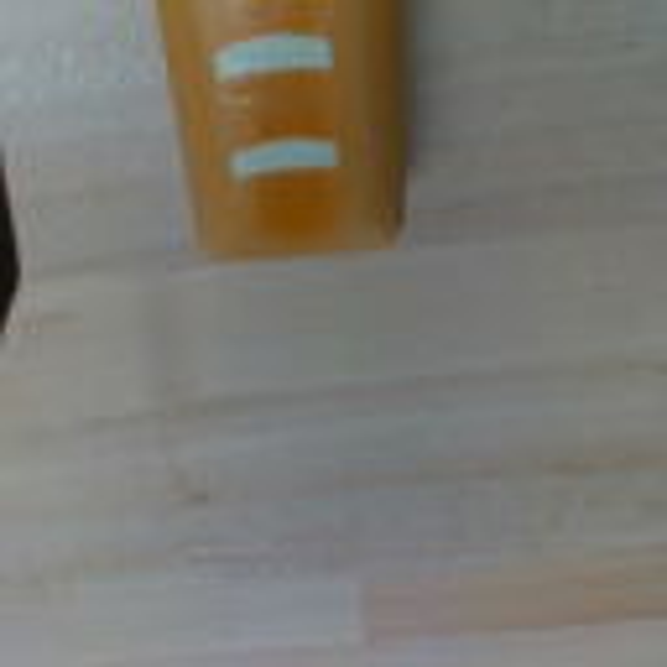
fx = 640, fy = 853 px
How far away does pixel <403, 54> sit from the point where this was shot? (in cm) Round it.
13 cm
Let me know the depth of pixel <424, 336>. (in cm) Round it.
18 cm
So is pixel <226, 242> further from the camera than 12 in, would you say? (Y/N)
N
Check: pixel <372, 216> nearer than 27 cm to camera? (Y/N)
Y
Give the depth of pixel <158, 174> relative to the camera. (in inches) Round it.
6 in
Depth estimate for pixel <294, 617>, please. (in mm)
244 mm
